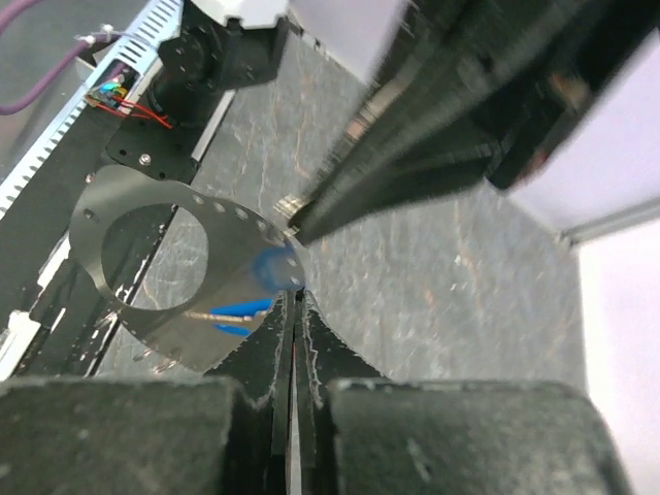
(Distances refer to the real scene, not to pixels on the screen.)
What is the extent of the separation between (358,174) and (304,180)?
39.2 centimetres

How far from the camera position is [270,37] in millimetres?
364

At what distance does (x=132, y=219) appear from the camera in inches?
15.38

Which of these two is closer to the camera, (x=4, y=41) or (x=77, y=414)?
(x=77, y=414)

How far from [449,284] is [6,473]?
2.062ft

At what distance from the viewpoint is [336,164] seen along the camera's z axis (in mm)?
153

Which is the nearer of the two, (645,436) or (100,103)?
(100,103)

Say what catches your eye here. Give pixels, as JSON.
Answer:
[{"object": "keyring", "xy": [237, 242]}, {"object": "blue-headed key", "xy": [281, 270]}]

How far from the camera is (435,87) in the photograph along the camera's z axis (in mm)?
135

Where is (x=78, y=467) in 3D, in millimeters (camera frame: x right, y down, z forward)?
(-17, 15, 28)

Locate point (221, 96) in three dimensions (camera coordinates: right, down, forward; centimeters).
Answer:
(-12.0, -16.5, 48.1)

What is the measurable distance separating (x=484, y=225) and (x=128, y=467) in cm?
74.7

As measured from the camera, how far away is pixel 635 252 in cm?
83.3

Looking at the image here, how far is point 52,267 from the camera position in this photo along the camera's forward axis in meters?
0.339

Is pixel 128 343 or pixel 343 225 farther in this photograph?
pixel 128 343

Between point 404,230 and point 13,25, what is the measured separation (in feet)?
1.590

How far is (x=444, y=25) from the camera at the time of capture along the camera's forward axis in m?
0.133

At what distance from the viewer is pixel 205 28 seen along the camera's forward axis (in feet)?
1.103
